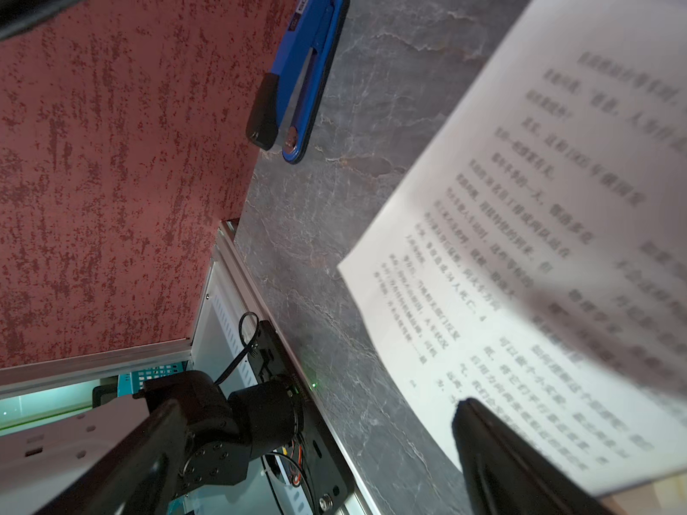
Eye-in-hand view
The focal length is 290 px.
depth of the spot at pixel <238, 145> 447 mm.
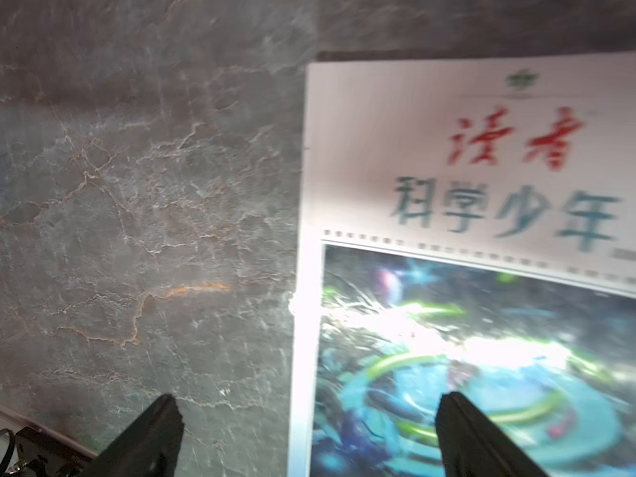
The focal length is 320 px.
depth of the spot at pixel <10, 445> 314 mm.
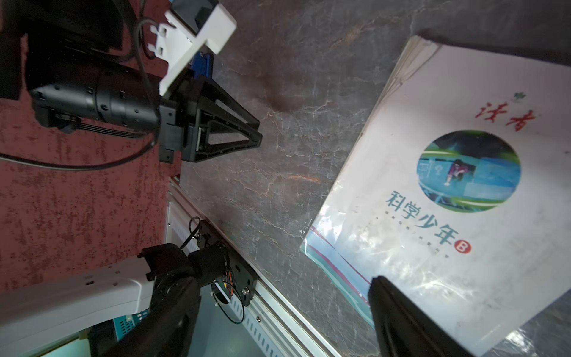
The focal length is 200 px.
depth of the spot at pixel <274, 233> 337 mm.
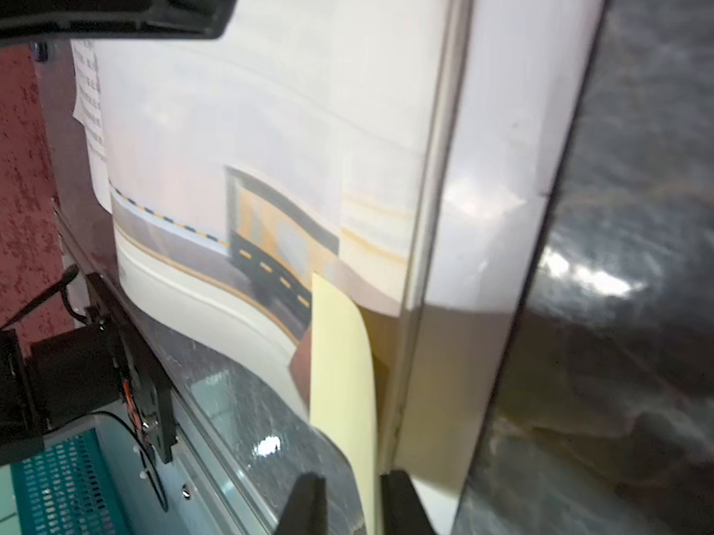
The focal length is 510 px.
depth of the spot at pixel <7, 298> 649 mm.
